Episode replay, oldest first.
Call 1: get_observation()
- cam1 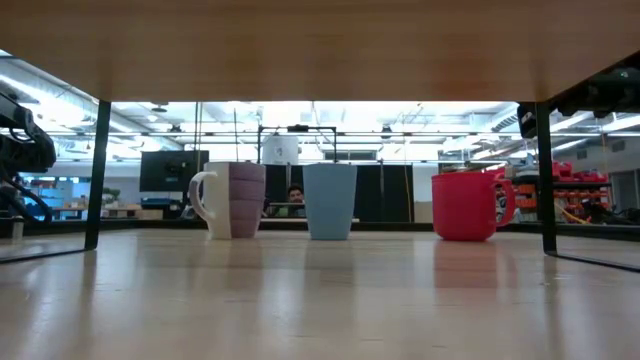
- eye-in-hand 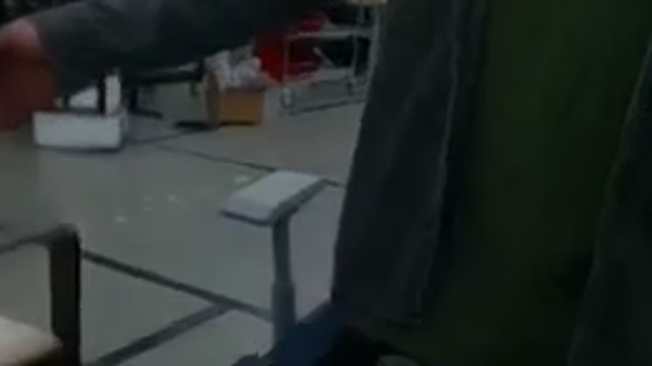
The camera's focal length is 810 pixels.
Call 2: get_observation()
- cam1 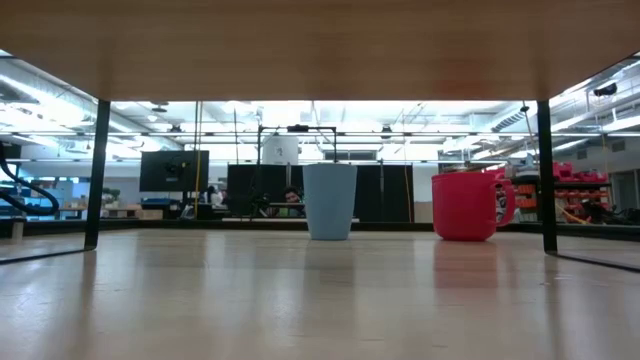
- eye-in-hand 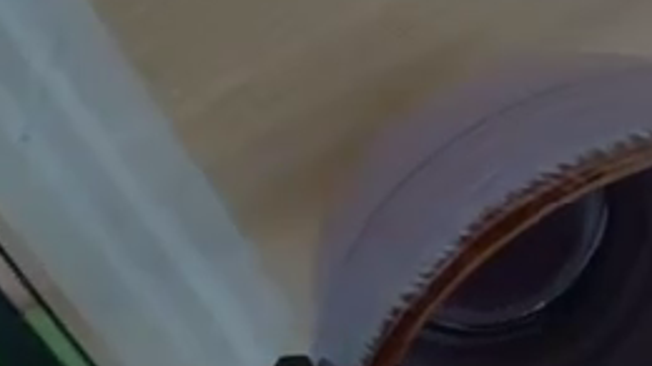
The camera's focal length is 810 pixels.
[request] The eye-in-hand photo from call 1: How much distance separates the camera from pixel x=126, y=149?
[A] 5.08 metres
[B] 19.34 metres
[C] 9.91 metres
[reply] A
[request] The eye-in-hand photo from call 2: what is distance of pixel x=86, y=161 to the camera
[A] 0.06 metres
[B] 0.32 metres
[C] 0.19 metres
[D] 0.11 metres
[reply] C
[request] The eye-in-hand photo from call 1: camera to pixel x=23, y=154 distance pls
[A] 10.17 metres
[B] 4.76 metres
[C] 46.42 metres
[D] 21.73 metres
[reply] B
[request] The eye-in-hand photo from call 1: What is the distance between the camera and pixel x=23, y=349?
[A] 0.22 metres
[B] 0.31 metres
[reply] A
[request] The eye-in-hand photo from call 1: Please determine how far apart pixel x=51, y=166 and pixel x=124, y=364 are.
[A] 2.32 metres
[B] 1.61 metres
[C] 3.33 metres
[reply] A
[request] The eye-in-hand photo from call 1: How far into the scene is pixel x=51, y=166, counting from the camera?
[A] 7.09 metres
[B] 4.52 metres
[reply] B
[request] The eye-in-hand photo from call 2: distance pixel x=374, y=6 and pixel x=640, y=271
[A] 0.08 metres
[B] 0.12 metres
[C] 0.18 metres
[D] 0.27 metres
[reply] A
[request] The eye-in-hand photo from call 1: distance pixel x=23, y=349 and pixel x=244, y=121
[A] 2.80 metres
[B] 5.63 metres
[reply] B
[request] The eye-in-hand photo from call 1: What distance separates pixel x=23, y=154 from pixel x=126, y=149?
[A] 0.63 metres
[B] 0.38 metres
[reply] A
